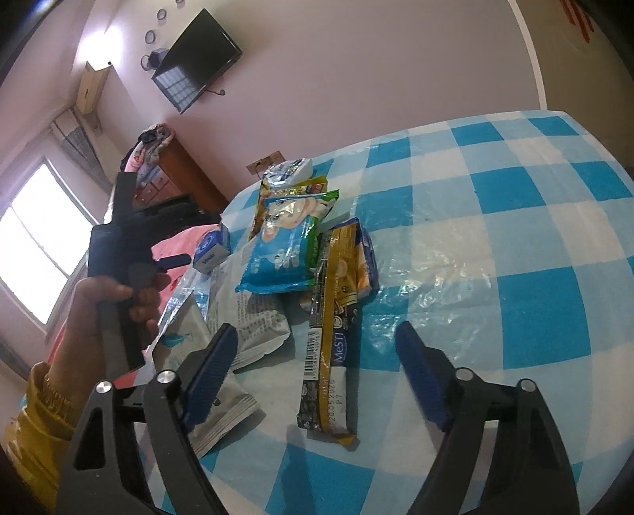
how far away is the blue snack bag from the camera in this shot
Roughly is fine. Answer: 18 cm
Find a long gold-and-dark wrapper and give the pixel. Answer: x=333, y=337
